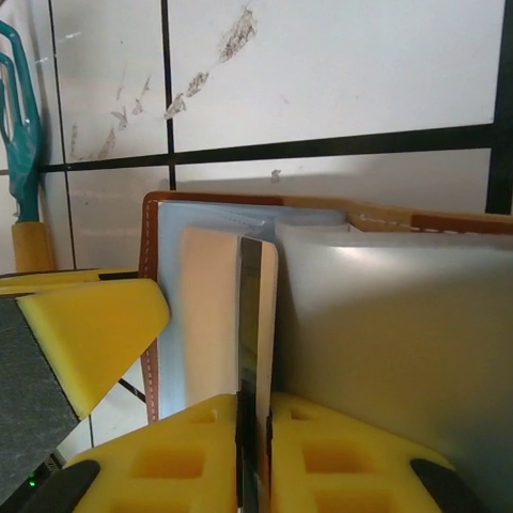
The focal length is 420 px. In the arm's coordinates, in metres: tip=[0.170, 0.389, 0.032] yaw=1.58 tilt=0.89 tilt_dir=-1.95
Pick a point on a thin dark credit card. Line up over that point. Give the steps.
Thin dark credit card: pixel (250, 310)
Where the gripper would land: (317, 386)
Offset right in the picture ≈ 0.003 m
Offset up in the picture ≈ 0.026 m
Picture right, in the arm's axes = (cos(yaw), sin(yaw)) = (cos(1.58), sin(1.58)) = (-0.009, 1.000)
Picture up, in the arm's axes = (-sin(yaw), cos(yaw)) = (-1.000, -0.009)
Move = offset right · picture right + offset up · picture up = 0.003 · (-0.009, 1.000) + 0.026 · (-1.000, -0.009) = (-0.026, 0.003) m
Target = tip + move = (0.170, 0.389) + (-0.026, 0.003) = (0.144, 0.392) m
Length of the move = √((-0.026)² + 0.003²) = 0.026 m
Lined up already (within 0.02 m)? 0.026 ≥ 0.02, so no
